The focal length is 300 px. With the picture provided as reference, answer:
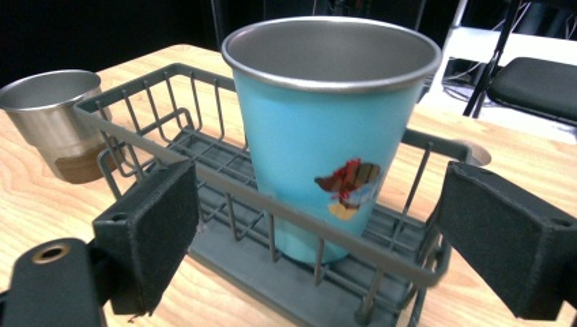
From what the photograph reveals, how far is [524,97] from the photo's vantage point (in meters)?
0.81

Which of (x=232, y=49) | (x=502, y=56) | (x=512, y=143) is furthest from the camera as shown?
(x=502, y=56)

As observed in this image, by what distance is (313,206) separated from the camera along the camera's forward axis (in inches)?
5.21

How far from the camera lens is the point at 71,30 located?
987mm

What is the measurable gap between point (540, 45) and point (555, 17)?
406 millimetres

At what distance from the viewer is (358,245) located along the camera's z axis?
0.373ft

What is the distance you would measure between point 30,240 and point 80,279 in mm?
250

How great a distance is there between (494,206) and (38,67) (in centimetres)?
126.4

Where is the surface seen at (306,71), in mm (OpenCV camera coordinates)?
(10, -50, 161)

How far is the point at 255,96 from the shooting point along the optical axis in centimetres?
10.6

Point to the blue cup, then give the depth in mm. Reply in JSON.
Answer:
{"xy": [327, 136], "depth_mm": 105}

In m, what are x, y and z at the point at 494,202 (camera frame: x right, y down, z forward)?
(0.049, 0.009, 0.070)

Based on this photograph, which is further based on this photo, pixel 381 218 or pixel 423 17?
pixel 423 17

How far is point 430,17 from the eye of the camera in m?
1.73

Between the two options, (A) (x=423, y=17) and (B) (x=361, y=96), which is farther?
(A) (x=423, y=17)

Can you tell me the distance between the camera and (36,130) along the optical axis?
240mm

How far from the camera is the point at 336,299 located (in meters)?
0.18

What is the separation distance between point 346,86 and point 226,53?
4.9cm
